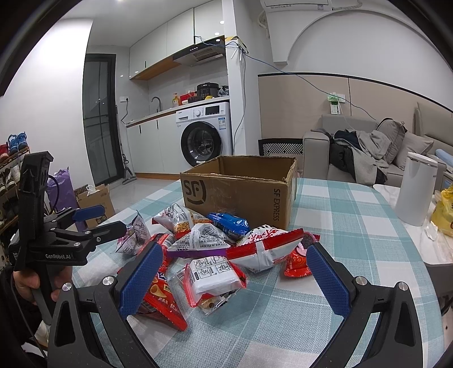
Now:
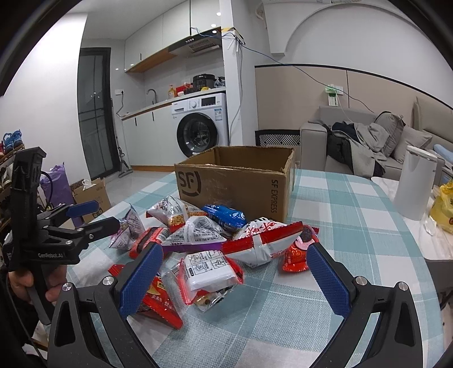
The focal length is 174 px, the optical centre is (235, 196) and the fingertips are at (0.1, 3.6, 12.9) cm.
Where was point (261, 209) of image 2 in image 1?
[264, 216]
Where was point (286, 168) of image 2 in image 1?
[288, 177]
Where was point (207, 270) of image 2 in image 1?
[212, 274]
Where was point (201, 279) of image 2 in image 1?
[206, 283]
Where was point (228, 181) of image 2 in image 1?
[232, 190]
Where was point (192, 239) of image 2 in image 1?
[197, 245]
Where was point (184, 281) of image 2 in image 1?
[189, 285]
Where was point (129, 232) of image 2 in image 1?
[135, 238]
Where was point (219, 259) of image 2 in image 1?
[223, 264]
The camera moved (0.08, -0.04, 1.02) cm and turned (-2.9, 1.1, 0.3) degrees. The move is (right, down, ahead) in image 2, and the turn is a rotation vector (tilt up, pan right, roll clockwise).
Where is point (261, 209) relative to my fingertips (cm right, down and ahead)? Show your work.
In image 1: (264, 216)
Lens distortion: small
With the camera's turn undone = (264, 216) rotated by (2.9, -1.1, -0.3) degrees = (261, 207)
Parallax in y = 207 - 209 = -2 px, too small to triangulate
Estimated depth ≈ 26.0 cm
Right of the camera = (x - centre x) * depth / focal length = (261 - 235) * 26.0 / 174 = 3.9 cm
Down from the camera = (y - centre y) * depth / focal length = (209 - 196) * 26.0 / 174 = 1.9 cm
From the fingertips = (right, down, depth) - fingertips = (3.9, 1.9, 26.0) - (0.1, 3.6, 12.9) = (3.8, -1.7, 13.1) cm
Would closing now pinch that exact spot? no
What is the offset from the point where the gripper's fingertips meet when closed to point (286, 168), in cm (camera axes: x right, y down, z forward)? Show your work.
In image 1: (288, 177)
Lens distortion: small
With the camera's turn undone = (288, 177) rotated by (2.9, -1.1, -0.3) degrees = (285, 168)
Parallax in x = 285 - 286 = -1 px, too small to triangulate
Estimated depth ≈ 24.2 cm
Right of the camera ≈ 7.5 cm
Down from the camera ≈ -4.1 cm
From the fingertips = (right, down, depth) - fingertips = (7.5, -4.1, 24.2) - (0.1, 3.6, 12.9) = (7.4, -7.7, 11.3) cm
Would closing now pinch that exact spot? no
